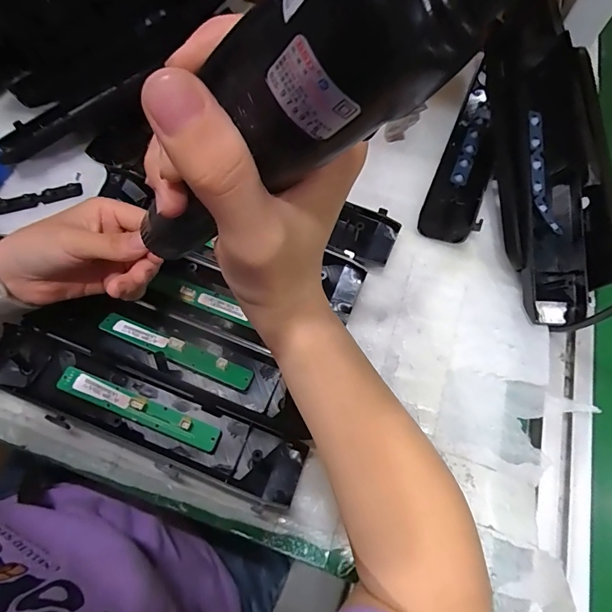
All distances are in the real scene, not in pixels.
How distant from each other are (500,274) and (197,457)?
0.314 m

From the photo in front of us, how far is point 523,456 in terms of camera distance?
32.6cm

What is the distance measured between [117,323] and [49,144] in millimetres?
217

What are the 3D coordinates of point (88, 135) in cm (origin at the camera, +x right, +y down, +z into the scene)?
(-22.8, -17.9, 40.8)

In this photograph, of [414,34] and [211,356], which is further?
[211,356]

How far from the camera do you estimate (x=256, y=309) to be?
0.175 metres

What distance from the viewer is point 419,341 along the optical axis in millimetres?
362

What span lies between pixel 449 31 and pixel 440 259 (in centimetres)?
32.7

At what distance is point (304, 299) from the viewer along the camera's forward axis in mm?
172

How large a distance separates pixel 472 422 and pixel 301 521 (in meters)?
0.156

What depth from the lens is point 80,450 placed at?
1.044 ft

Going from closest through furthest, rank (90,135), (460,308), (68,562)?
1. (68,562)
2. (460,308)
3. (90,135)

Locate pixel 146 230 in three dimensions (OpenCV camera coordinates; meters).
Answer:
(-0.090, -0.042, 0.222)

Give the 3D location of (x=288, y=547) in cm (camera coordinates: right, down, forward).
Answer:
(-1.3, 18.0, 30.7)

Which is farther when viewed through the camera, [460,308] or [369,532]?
[460,308]

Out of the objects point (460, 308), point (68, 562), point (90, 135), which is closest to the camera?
point (68, 562)

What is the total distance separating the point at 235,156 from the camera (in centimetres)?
10.8

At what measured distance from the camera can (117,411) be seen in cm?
31.8

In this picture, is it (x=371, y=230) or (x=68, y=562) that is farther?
(x=371, y=230)

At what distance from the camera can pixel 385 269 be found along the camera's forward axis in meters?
0.383

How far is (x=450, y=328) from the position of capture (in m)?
0.365

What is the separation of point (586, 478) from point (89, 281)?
0.421 metres

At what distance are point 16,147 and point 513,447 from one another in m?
0.533
